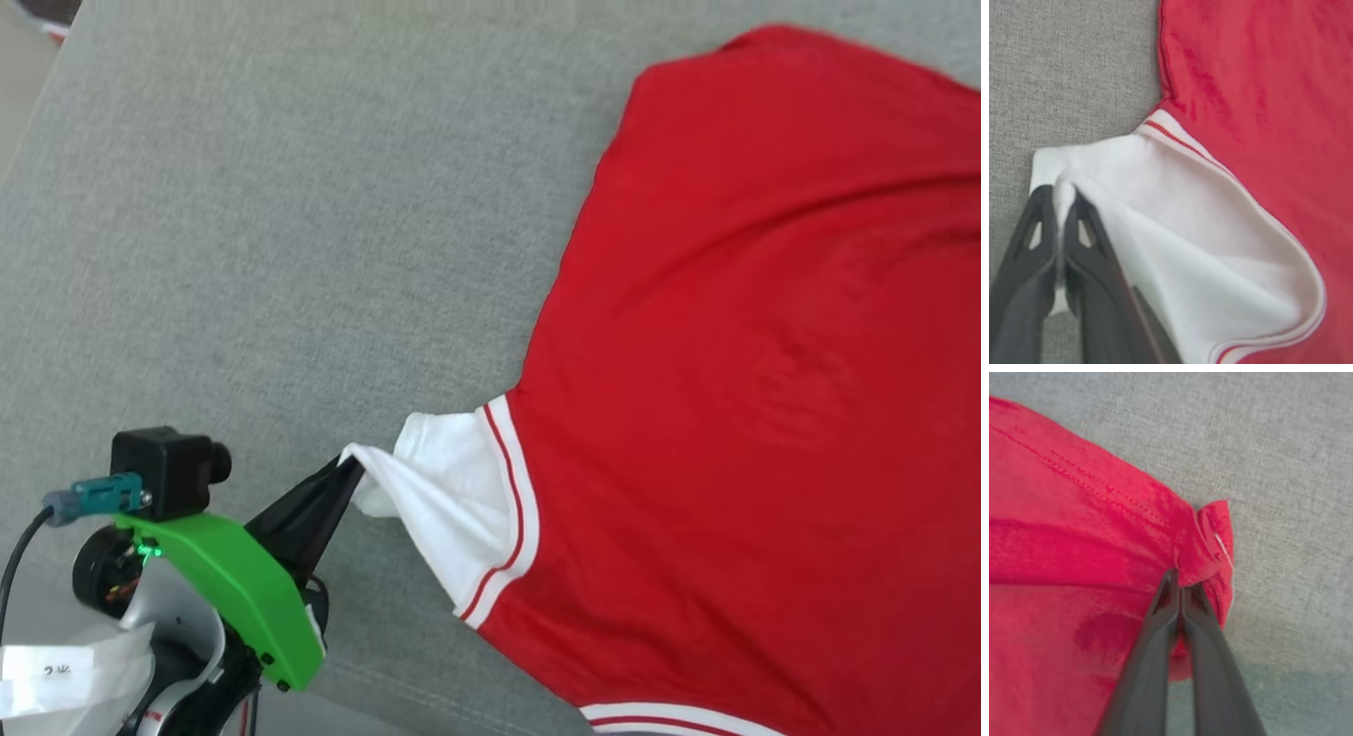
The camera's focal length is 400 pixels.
**What's the camera's distance to the sleeve at pixel 1178,248?
A) 16.5 cm B) 9.4 cm**
A

**what depth is the spot at pixel 1351,272 at
A) 24.0 cm B) 42.0 cm**
A

**In this picture, how far from the camera is the spot at pixel 1153,105?
A) 8.9 cm B) 1.9 cm C) 4.1 cm D) 19.1 cm**
D

**How far into the scene is the spot at pixel 1261,128, counting from the camera?
A) 11.6 cm B) 44.1 cm C) 22.6 cm D) 86.1 cm**
C

**is the camera less than 20 cm away from the spot at pixel 1323,27
A) Yes B) No**
B

**Tell me the distance from the viewpoint to the spot at pixel 1182,158.
A) 34.0 cm B) 62.0 cm C) 10.3 cm D) 18.7 cm**
D

